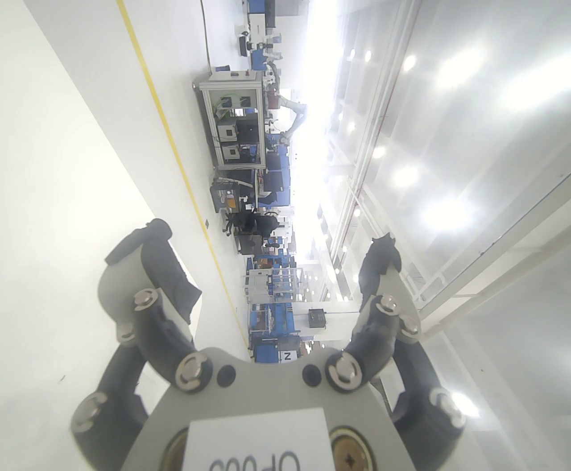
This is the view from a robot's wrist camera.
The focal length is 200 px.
Checking the spot at <309, 340> against the spot at <236, 13>, the one with less depth is the spot at <236, 13>.
Looking at the spot at <210, 59> and the spot at <336, 22>, the camera sits closer to the spot at <210, 59>.
The distance from the camera to the spot at <62, 13> is 1.00 metres.
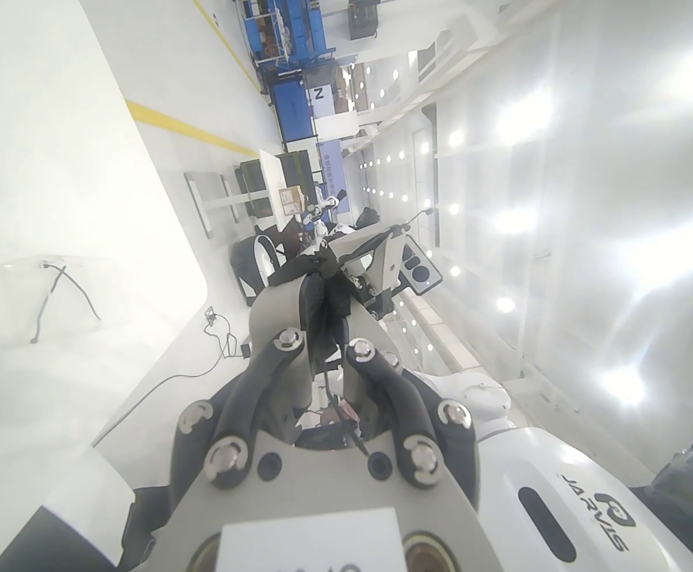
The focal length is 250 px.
Checking the spot at <541, 377> against the spot at <193, 237>, the one with less depth is the spot at <193, 237>.
Looking at the spot at <123, 259> and the spot at <605, 30>, the camera sits closer to the spot at <123, 259>.
The distance from the camera to the spot at <244, 12> is 4.15 metres.
